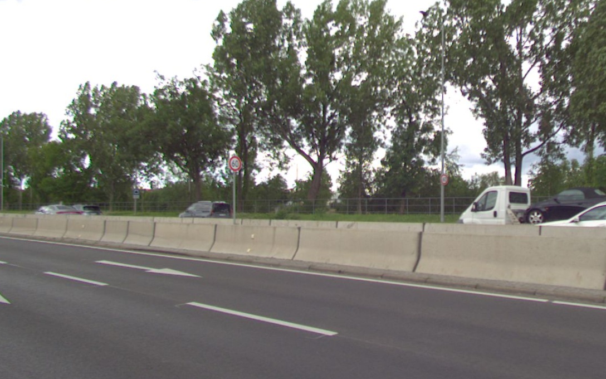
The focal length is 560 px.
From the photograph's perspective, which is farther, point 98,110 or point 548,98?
point 98,110

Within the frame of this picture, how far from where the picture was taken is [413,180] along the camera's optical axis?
133ft

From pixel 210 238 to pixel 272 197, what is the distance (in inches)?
1853

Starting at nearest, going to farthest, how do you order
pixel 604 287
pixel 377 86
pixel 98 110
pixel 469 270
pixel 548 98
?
pixel 604 287, pixel 469 270, pixel 548 98, pixel 377 86, pixel 98 110

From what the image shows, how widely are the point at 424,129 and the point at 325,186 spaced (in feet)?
58.8

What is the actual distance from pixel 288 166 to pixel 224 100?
29.8ft

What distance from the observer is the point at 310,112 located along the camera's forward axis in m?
43.2

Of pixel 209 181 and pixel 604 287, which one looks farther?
pixel 209 181

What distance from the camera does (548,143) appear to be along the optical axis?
36.3m

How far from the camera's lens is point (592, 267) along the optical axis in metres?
7.66

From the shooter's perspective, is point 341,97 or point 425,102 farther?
point 341,97

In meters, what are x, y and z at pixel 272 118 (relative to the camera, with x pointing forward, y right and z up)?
(49.51, -2.55, 5.96)

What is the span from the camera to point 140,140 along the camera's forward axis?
46.7 meters

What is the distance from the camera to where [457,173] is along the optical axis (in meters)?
44.8

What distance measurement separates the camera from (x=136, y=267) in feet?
44.0

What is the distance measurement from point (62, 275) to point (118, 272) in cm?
109

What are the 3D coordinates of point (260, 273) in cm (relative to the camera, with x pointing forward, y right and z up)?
(1162, -82, -167)

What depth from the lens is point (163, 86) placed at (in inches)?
1978

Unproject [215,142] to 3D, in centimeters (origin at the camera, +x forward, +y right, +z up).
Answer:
(4661, -691, 371)

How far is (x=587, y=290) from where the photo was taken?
7.44m

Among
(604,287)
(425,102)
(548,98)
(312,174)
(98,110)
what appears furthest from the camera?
(98,110)

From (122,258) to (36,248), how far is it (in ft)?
20.5

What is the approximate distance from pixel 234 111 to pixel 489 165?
26.3 m
